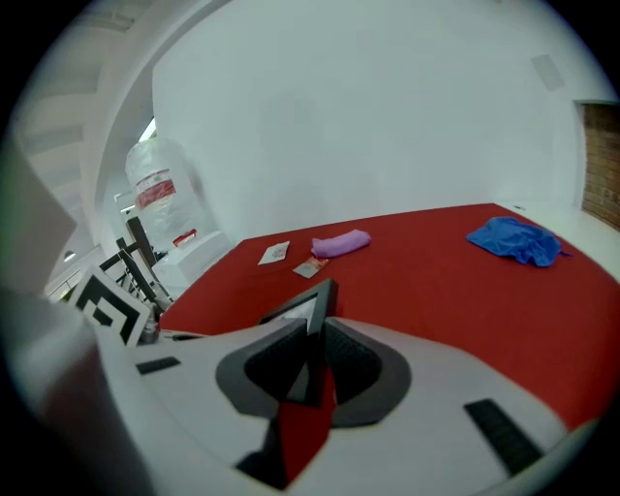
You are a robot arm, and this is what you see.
For pixel (x=418, y=255) versus pixel (x=185, y=240), closer to the camera is pixel (x=418, y=255).
Pixel (x=280, y=138) lies at a distance from pixel (x=221, y=174) of about 31.9 cm.
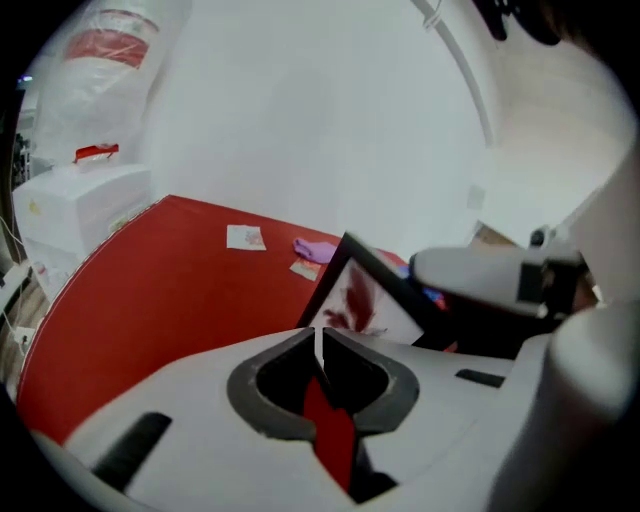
For pixel (x=243, y=154) versus pixel (x=278, y=301), closer to the camera is pixel (x=278, y=301).
Pixel (x=202, y=142) lies at a distance from pixel (x=262, y=332) of about 52.7 cm.
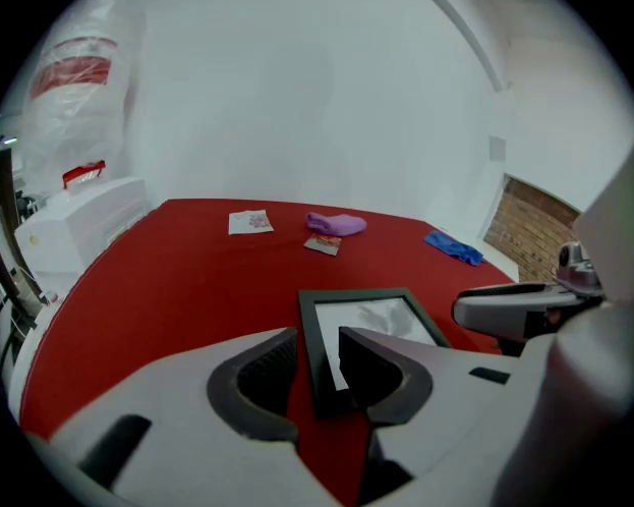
For pixel (x=292, y=317) versus pixel (x=273, y=121), closer to the camera is pixel (x=292, y=317).
Pixel (x=325, y=128) lies at a distance from pixel (x=372, y=129) of about 18.8 cm.
